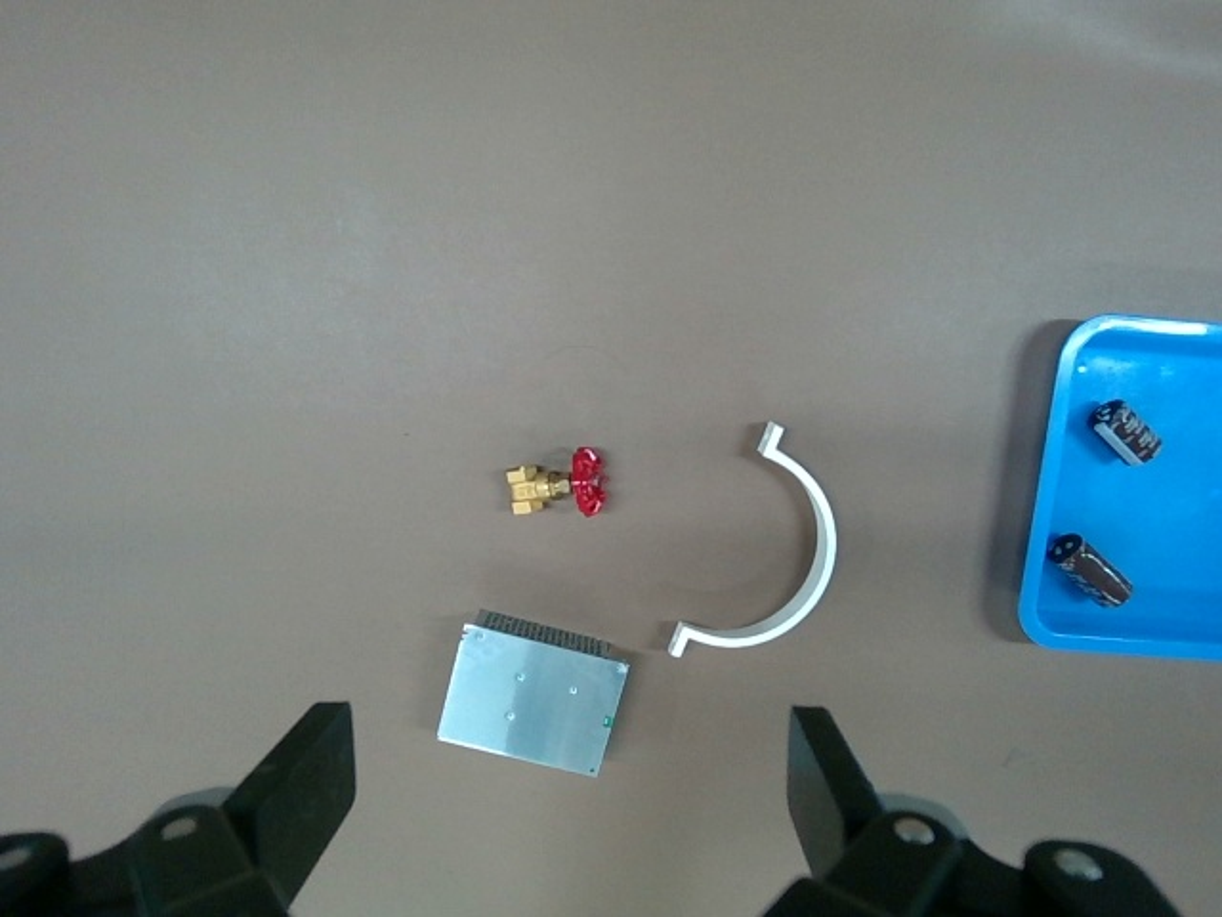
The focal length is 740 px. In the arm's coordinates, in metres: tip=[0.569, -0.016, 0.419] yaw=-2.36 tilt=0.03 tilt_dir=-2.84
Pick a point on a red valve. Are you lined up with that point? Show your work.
Red valve: at (587, 478)
Going straight down, the gripper lands at: (587, 498)
Gap right in the image: about 0.000 m
Gap up in the image: about 0.014 m
Image right, in the arm's axes = (cos(yaw), sin(yaw)) = (cos(-2.36), sin(-2.36)) = (-0.710, -0.704)
Image up, in the arm's axes = (-sin(yaw), cos(yaw)) = (0.704, -0.710)
Move = gap right * image right + gap up * image up = 0.000 * (-0.710, -0.704) + 0.014 * (0.704, -0.710) = (0.010, -0.010) m
Target = tip + move = (0.569, -0.016) + (0.010, -0.010) = (0.579, -0.026) m
Length of the move = sqrt(0.010^2 + (-0.010)^2) = 0.014 m
Lined up (within 0.02 m)? 0.014 < 0.02, so yes
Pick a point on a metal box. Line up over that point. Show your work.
Metal box: at (537, 688)
Going straight down, the gripper lands at: (587, 498)
Gap right in the image: about -0.042 m
Gap up in the image: about -0.150 m
Image right, in the arm's axes = (cos(yaw), sin(yaw)) = (cos(-2.36), sin(-2.36)) = (-0.710, -0.704)
Image up, in the arm's axes = (-sin(yaw), cos(yaw)) = (0.704, -0.710)
Move = gap right * image right + gap up * image up = -0.042 * (-0.710, -0.704) + (-0.150) * (0.704, -0.710) = (-0.076, 0.136) m
Target = tip + move = (0.569, -0.016) + (-0.076, 0.136) = (0.493, 0.120) m
Length of the move = sqrt((-0.076)^2 + 0.136^2) = 0.156 m
Lined up before moving (within 0.02 m)? 0.156 >= 0.02, so no
